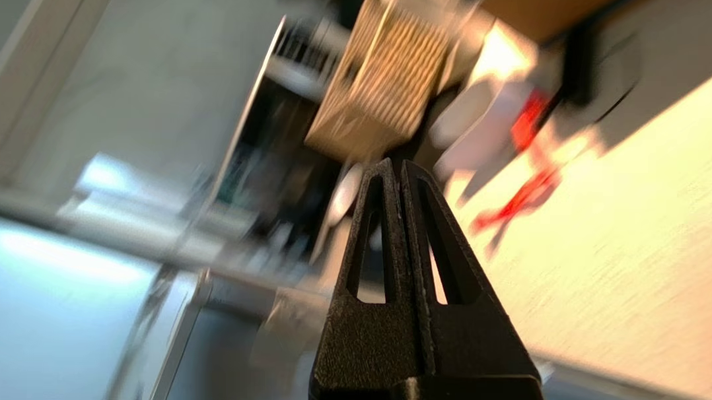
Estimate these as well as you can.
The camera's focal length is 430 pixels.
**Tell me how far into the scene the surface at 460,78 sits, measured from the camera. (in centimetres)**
75.6 cm.

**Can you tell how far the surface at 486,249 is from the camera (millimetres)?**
518 mm.

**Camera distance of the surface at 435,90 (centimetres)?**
83.9 cm.

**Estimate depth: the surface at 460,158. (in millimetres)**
580 mm.

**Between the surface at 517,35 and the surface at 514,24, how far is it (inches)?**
0.9 in.

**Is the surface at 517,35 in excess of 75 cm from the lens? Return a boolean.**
False

